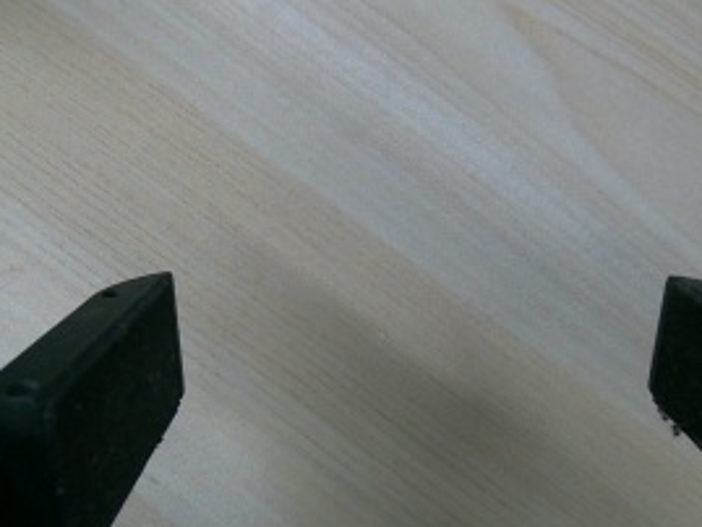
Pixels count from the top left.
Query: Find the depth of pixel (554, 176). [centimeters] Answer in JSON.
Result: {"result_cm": 14.1}
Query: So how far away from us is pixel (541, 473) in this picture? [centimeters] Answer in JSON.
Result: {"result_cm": 13.2}
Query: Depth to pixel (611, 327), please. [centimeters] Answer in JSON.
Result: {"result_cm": 13.6}
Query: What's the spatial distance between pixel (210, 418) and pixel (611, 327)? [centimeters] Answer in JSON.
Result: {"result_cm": 9.9}
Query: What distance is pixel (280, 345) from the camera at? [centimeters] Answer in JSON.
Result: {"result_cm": 13.6}
